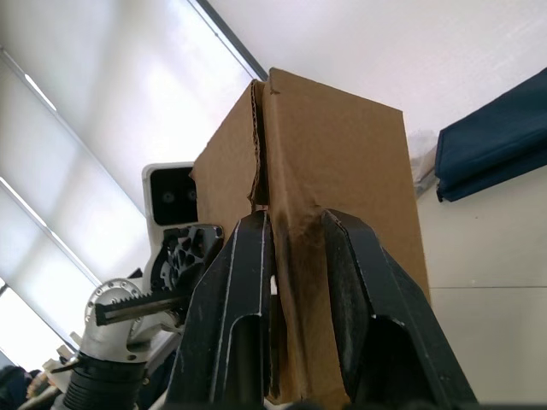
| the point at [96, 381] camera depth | 27 cm |
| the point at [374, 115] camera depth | 13 cm |
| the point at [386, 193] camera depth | 13 cm |
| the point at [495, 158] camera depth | 48 cm |
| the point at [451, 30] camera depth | 68 cm |
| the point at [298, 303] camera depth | 9 cm |
